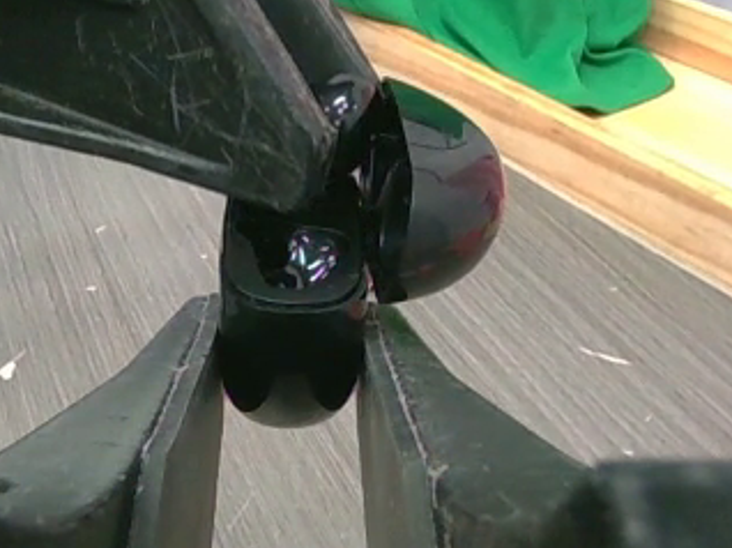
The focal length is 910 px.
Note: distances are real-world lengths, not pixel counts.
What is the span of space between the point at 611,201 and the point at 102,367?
30.2 centimetres

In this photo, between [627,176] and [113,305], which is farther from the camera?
[627,176]

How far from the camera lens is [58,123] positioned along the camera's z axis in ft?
0.425

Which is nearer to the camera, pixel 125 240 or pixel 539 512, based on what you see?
pixel 539 512

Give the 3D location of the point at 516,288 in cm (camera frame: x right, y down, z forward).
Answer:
(8.1, 0.7, 49.6)

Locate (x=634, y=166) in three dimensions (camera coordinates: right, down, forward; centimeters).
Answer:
(15.0, -6.1, 51.5)

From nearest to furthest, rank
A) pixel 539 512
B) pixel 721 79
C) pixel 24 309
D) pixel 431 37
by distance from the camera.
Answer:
pixel 539 512
pixel 24 309
pixel 431 37
pixel 721 79

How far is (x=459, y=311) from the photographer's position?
0.478 metres

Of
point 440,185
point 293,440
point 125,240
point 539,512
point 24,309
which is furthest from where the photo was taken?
point 125,240

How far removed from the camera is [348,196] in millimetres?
132

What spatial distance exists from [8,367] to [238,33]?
35.6 centimetres

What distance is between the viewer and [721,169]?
59.2 centimetres

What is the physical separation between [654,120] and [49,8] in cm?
57.9

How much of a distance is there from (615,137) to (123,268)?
0.954 feet

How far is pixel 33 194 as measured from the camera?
0.550 meters

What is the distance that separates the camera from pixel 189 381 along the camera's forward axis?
0.108 m

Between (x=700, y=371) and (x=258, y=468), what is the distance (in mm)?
218

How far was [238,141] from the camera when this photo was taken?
0.412 ft

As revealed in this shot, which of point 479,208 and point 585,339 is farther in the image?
point 585,339

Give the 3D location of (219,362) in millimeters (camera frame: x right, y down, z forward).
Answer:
(-20, 12, 125)

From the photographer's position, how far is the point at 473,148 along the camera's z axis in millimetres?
122

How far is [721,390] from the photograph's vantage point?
1.447 feet
